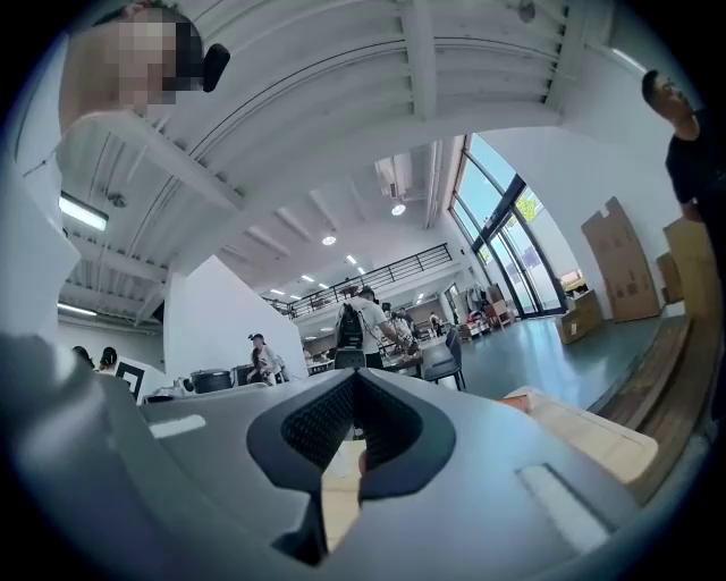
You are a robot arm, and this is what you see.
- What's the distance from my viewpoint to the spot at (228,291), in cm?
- 319.6 centimeters, roughly.
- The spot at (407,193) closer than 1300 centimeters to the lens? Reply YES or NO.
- YES
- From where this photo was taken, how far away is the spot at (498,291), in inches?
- The camera is 167.4 inches from the spot at (498,291).
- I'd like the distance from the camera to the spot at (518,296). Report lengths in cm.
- The depth is 359.0 centimeters.
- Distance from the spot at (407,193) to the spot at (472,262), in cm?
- Around 325.5 centimeters, point to point.
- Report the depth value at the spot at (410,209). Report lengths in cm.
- Around 672.3 centimeters.
